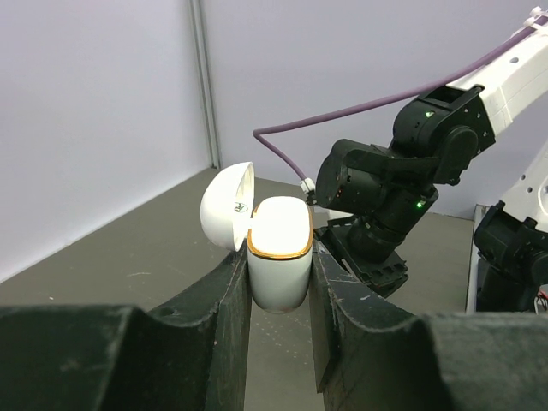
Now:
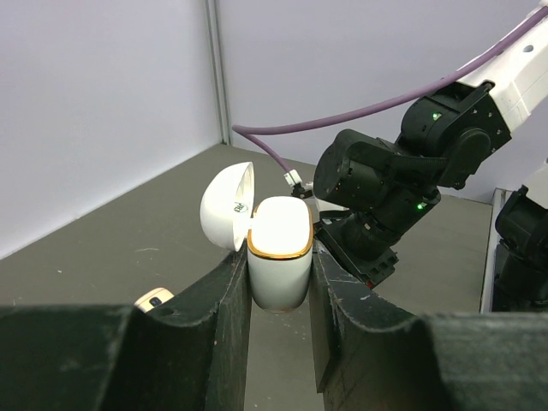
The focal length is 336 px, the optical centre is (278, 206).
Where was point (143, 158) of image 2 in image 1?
[134, 184]
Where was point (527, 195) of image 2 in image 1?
[504, 209]
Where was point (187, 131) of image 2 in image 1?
[177, 156]
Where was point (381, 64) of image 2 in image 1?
[362, 89]
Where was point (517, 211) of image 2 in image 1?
[495, 224]
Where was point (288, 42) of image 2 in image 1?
[274, 70]
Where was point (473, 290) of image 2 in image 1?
[459, 303]
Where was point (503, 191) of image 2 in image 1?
[484, 207]
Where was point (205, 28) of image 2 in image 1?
[194, 58]
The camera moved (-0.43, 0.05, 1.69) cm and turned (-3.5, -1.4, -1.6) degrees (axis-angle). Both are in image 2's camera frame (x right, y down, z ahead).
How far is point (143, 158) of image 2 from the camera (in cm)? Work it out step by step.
Same point in image 1: (134, 184)
Lens distortion: small
Corrected for the turn = (134, 184) rotated by (3.5, 1.4, 1.6) degrees = (144, 160)
Parallax in y = 160 - 158 = 2 px, too small to triangulate
Estimated depth ≈ 80.8 cm
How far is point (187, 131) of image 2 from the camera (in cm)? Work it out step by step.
Same point in image 1: (177, 156)
Lens distortion: small
Corrected for the turn = (177, 156) rotated by (3.5, 1.4, 1.6) degrees = (187, 133)
Parallax in y = 133 - 131 = 2 px, too small to triangulate
Estimated depth ≈ 90.6 cm
